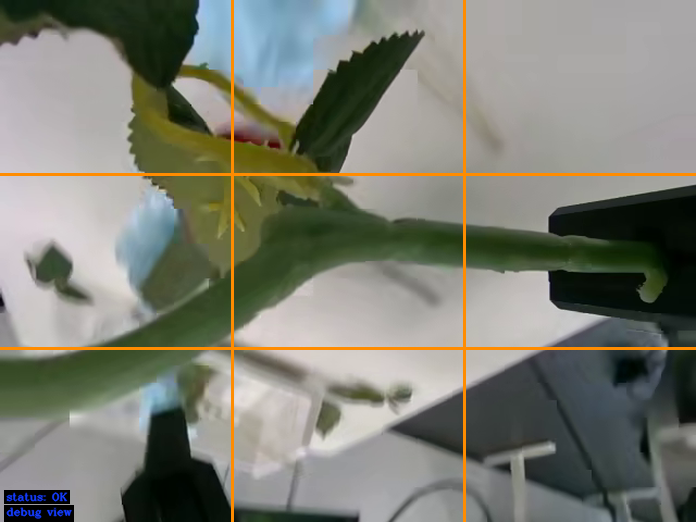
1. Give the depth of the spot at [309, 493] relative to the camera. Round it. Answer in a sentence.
From where the picture was taken, the spot at [309, 493] is about 2.3 m away.
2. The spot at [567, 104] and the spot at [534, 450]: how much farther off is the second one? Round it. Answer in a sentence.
Subtracting the depth of the spot at [567, 104] from that of the spot at [534, 450] gives 2.5 m.
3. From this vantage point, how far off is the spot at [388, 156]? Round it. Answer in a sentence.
By my estimate, the spot at [388, 156] is 0.4 m from the camera.
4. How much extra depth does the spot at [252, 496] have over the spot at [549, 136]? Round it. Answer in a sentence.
The spot at [252, 496] sits deeper in the scene than the spot at [549, 136], by 1.8 m.
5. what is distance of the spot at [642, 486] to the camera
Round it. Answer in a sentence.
From the lens, the spot at [642, 486] is about 3.1 m away.
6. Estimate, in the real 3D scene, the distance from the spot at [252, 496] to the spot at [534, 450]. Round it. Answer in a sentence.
The actual distance between the spot at [252, 496] and the spot at [534, 450] is close to 1.8 m.
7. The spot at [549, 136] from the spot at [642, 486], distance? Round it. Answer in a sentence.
In the real scene, the spot at [549, 136] and the spot at [642, 486] are separated by 3.8 m, point to point.
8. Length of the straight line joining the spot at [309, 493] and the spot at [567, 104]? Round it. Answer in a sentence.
Going straight from the spot at [309, 493] to the spot at [567, 104] covers 2.5 m.
